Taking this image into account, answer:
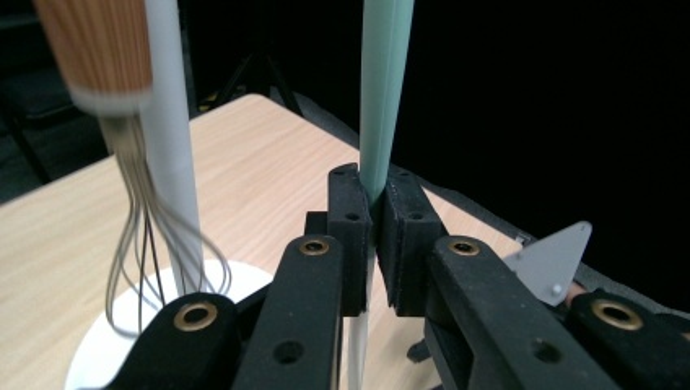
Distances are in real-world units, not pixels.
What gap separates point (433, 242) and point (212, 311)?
0.050 meters

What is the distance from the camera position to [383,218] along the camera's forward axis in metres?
0.099

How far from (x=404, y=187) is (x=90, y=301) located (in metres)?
0.377

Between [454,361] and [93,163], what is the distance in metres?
1.525

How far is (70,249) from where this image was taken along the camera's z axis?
37.6cm

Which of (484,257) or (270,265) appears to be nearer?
(484,257)

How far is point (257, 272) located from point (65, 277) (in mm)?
190

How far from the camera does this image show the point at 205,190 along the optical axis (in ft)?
1.550

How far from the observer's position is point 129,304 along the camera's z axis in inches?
13.28

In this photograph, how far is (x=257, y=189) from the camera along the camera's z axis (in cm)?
49.3

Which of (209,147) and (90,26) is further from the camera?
(209,147)

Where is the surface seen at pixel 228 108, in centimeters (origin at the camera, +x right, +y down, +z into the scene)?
(-20.2, -15.2, 61.4)

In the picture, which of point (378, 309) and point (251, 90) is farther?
point (251, 90)

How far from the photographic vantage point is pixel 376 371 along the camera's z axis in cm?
35.4

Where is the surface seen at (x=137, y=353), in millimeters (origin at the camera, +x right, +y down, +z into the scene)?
(-31, 24, 53)

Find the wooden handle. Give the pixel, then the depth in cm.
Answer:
(98, 44), 8.4 cm

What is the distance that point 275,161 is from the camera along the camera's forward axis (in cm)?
54.2

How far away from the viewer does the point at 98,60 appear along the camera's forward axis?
0.086 meters
